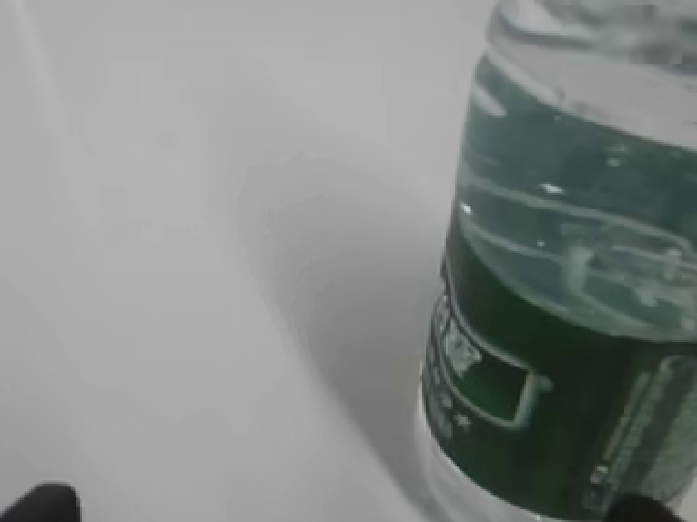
Input: The spot at 228,208 — depth?
Output: 27cm.
Input: Farther one, the spot at 412,391 or the spot at 232,91?
Output: The spot at 232,91.
Input: Camera distance of the spot at 146,15?
Output: 35cm.
Input: What's the z-distance of the spot at 90,388 from the camera?
Output: 22cm.
Input: What depth does the camera see the spot at 321,151 at?
Output: 30cm.
